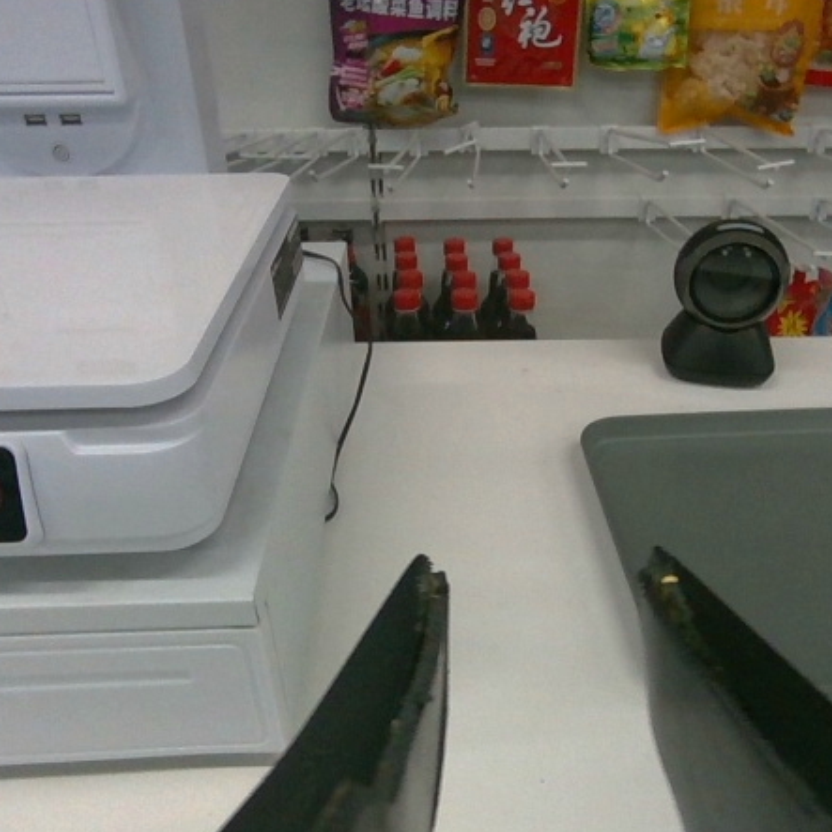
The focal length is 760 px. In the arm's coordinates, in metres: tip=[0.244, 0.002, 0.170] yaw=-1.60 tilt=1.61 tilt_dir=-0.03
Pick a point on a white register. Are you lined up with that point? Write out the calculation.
White register: at (59, 487)
Going straight down, the gripper lands: below the image
Gap right in the image ≈ -0.151 m
Gap up in the image ≈ 0.144 m
Image right, in the arm's axes = (cos(yaw), sin(yaw)) = (cos(-1.60), sin(-1.60)) = (-0.029, -1.000)
Image up, in the arm's axes = (-sin(yaw), cos(yaw)) = (1.000, -0.029)
Move = gap right × image right + gap up × image up = -0.151 × (-0.029, -1.000) + 0.144 × (1.000, -0.029) = (0.148, 0.147) m
New position = tip + move = (0.244, 0.002) + (0.148, 0.147) = (0.392, 0.149) m
Distance to move = √(0.148² + 0.147²) = 0.209 m
Lined up (within 0.02 m)? 0.209 ≥ 0.02, so no
